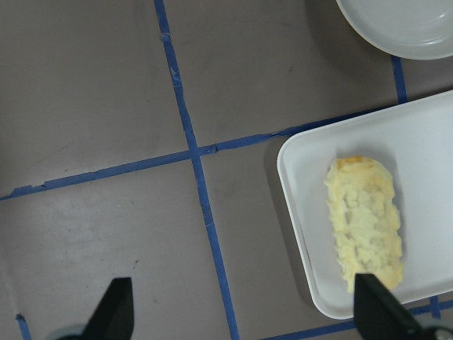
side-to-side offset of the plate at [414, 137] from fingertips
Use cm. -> 21 to the right
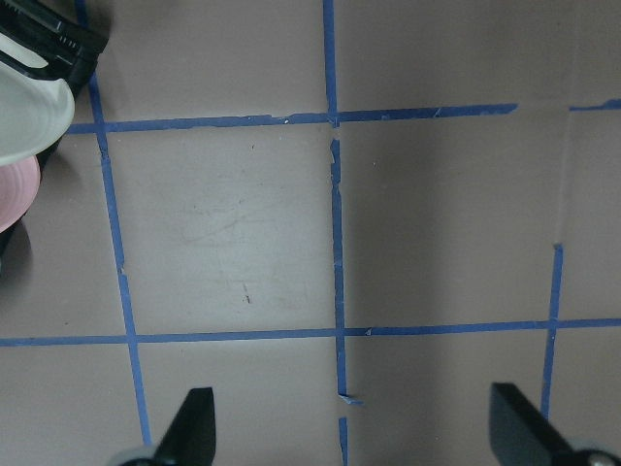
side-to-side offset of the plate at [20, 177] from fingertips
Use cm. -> 29 to the left
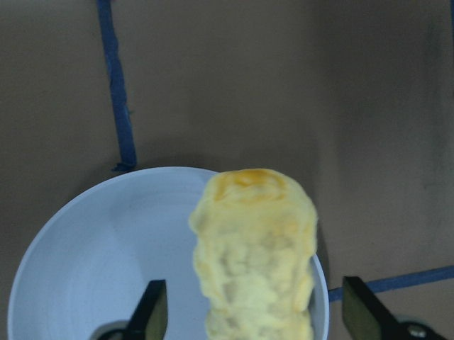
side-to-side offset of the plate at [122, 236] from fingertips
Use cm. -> 8 to the left
